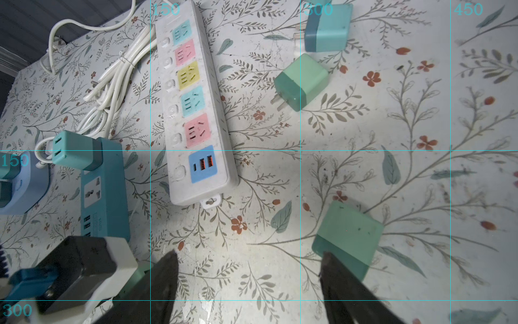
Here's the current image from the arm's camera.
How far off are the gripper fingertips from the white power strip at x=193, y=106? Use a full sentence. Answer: Right now, the white power strip at x=193, y=106 is 7.6 inches from the gripper tips.
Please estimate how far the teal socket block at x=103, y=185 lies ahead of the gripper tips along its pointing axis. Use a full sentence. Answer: Projected onto the approach axis, the distance from the fingertips to the teal socket block at x=103, y=185 comes to 6.0 inches.
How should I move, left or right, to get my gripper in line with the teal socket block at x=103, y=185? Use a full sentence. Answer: To bring the tool in line with the teal socket block at x=103, y=185, nudge it left.
